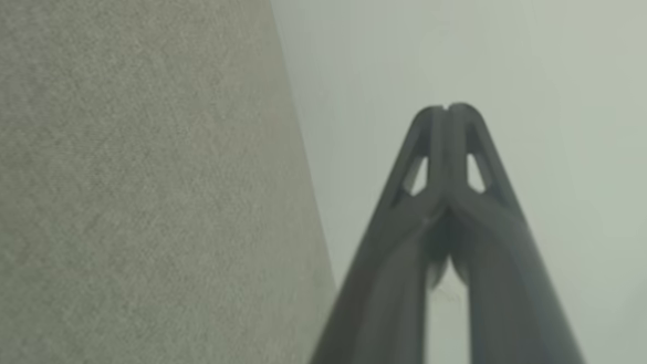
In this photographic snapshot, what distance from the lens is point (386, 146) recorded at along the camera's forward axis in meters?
0.733

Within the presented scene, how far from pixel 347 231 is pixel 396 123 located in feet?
0.745

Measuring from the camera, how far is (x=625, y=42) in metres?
0.555

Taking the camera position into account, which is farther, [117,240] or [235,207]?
[235,207]

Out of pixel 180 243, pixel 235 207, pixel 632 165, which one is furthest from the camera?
pixel 632 165

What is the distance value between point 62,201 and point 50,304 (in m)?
0.033

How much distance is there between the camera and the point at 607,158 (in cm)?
67.9

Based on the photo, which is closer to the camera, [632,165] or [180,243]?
[180,243]

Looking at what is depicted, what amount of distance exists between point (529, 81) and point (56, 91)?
536 millimetres

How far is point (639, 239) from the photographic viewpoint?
0.774m

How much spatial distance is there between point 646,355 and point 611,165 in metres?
0.518

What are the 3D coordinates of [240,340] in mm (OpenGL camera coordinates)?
(-44, -89, -354)

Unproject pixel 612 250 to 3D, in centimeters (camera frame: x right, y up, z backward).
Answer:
(44.4, -11.7, -80.2)

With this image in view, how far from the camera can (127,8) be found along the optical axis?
234 mm

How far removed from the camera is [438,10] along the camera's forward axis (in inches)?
22.79

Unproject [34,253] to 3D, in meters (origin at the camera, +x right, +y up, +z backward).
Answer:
(-0.088, -0.021, -0.203)

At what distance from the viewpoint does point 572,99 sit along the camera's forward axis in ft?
2.047

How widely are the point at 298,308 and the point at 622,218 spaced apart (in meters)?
0.545

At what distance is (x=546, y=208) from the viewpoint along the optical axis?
0.764 meters

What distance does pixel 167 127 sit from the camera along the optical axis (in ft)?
0.873

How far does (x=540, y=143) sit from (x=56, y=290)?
1.967 feet

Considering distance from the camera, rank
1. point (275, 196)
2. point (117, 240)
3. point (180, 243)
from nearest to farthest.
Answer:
point (117, 240), point (180, 243), point (275, 196)

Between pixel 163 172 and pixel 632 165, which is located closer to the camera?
pixel 163 172
